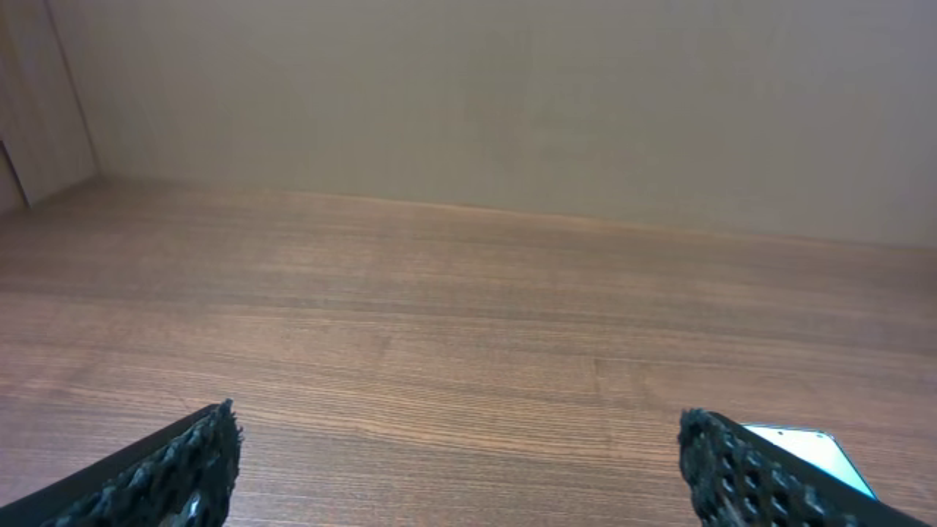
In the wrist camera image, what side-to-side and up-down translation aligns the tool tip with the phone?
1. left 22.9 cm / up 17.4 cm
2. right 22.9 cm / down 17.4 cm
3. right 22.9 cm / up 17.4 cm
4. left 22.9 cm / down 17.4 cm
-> 2
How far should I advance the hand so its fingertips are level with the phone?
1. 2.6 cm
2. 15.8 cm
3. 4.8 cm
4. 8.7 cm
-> 2
